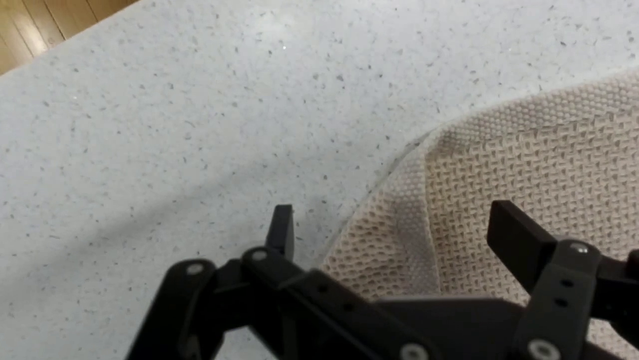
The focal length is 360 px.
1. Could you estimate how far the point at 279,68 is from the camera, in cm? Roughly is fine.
I'd say 18 centimeters.
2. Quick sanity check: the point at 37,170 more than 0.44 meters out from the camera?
Nope.
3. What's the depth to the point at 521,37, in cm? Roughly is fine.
The depth is 17 centimeters.
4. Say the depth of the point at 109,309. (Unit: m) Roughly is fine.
Maybe 0.22 meters.
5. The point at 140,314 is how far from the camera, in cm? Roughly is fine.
22 centimeters, roughly.
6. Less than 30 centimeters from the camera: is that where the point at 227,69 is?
Yep.
